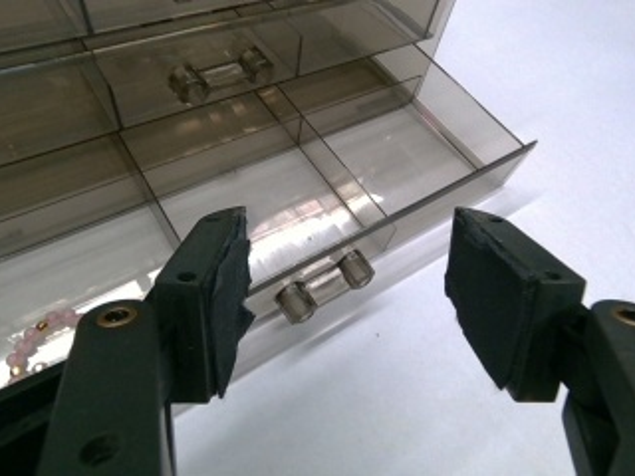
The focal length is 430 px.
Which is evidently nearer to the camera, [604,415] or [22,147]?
[604,415]

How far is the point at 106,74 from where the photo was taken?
0.420 ft

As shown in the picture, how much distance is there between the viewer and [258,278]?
0.163 meters

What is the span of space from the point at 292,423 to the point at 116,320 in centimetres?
8.4

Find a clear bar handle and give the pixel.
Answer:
(324, 286)

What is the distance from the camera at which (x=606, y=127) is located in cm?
25.0

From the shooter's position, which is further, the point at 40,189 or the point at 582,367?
the point at 40,189

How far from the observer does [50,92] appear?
0.123 meters

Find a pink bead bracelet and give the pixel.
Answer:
(34,344)

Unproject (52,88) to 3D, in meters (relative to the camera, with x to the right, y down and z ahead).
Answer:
(-0.075, -0.043, 0.122)

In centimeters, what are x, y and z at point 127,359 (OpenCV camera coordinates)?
(-2.7, 1.7, 6.1)

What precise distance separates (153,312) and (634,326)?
0.249ft

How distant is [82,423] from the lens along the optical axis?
5.1 centimetres

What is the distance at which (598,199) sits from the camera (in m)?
0.213

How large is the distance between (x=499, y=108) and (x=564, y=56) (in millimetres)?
92

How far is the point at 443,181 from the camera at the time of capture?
203mm

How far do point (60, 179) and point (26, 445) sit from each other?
0.393ft

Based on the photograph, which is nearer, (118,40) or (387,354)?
(118,40)

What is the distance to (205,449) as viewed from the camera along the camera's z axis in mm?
130
